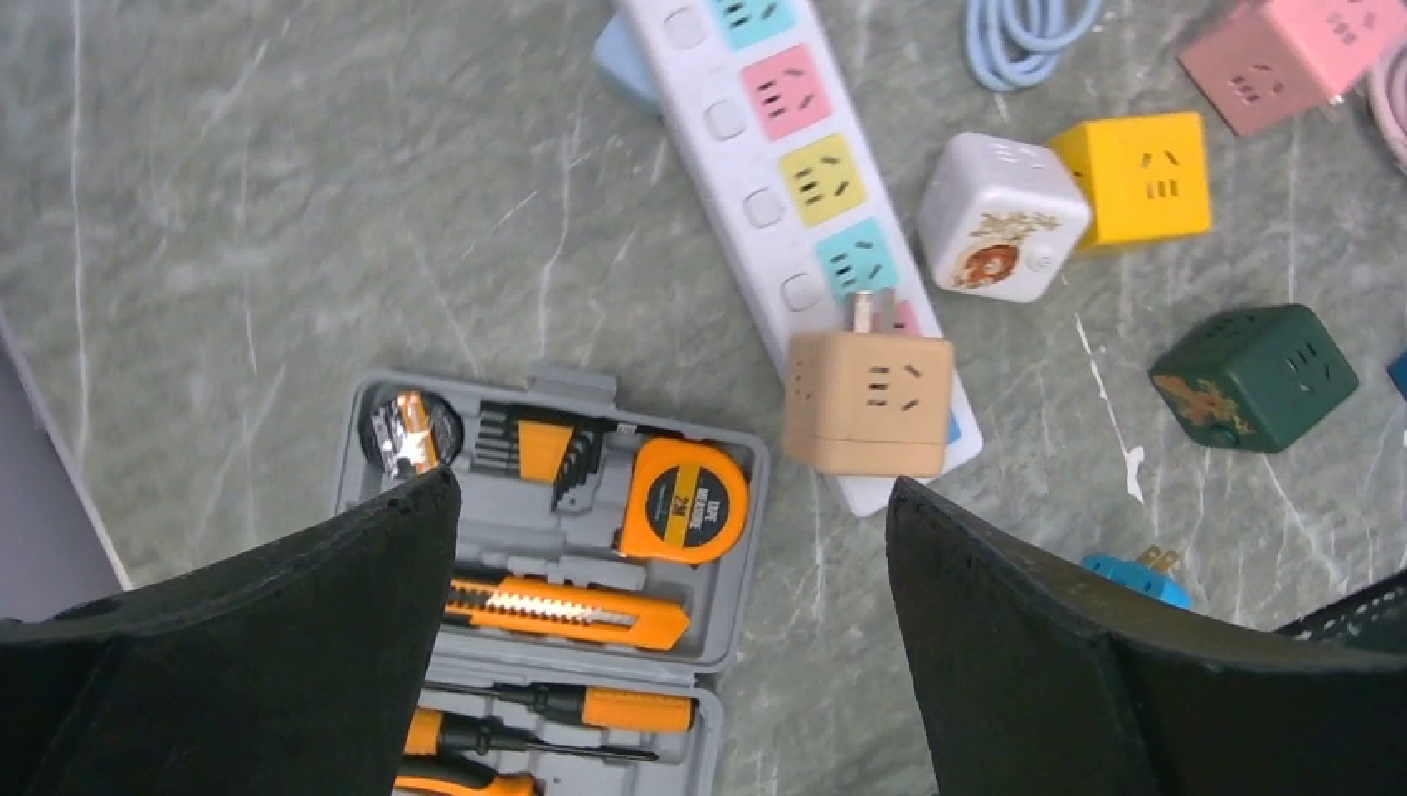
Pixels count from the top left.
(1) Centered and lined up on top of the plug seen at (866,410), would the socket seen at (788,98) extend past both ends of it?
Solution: no
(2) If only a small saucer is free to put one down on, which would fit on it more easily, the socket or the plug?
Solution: the socket
